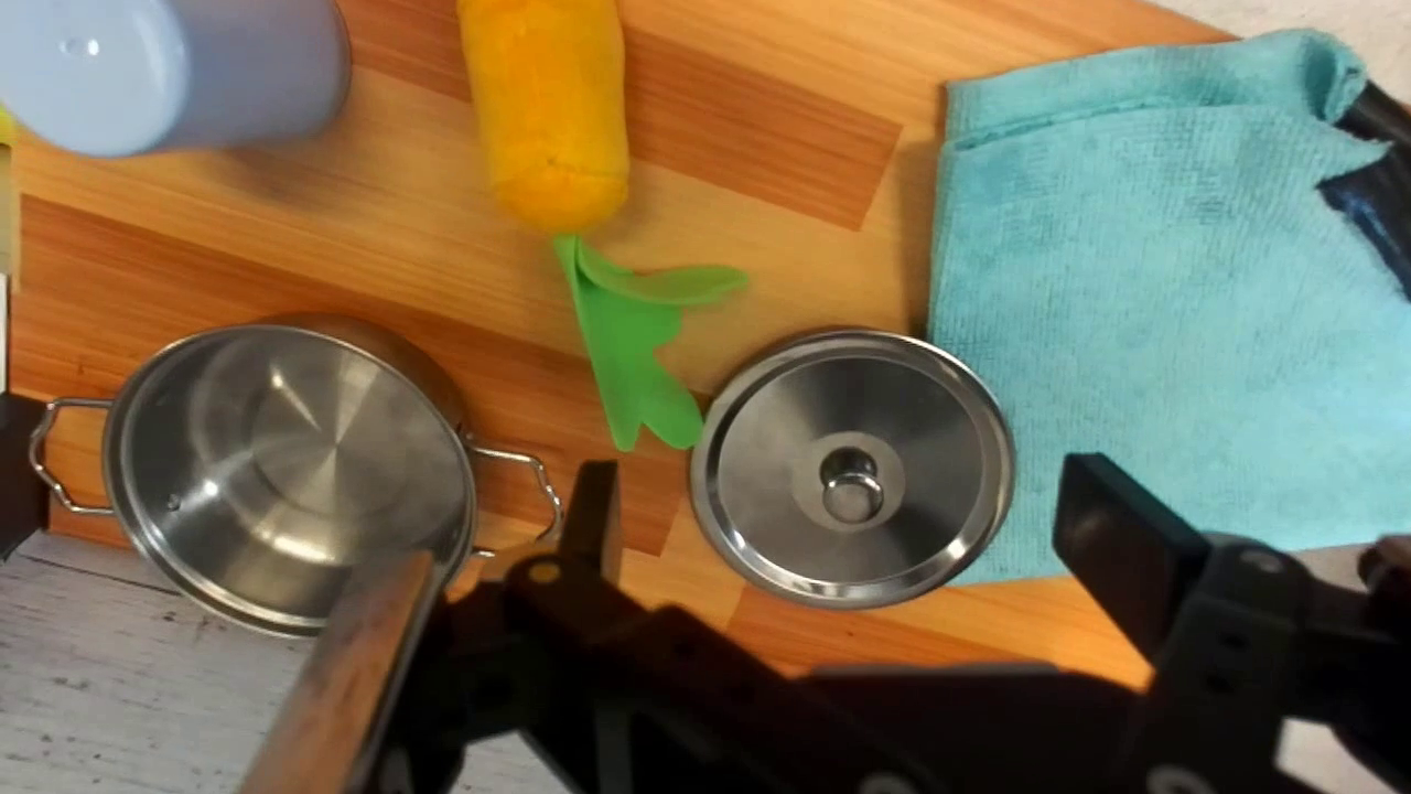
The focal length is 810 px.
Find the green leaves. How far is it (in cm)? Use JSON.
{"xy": [629, 353], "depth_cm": 23.0}
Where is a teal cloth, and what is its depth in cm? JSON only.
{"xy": [1156, 320], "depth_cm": 23.2}
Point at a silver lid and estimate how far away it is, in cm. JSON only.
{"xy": [854, 468], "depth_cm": 24.8}
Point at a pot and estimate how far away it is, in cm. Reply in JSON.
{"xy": [292, 473], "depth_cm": 25.1}
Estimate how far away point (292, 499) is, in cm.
25.4
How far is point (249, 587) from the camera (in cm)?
24.1
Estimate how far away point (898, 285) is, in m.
0.235
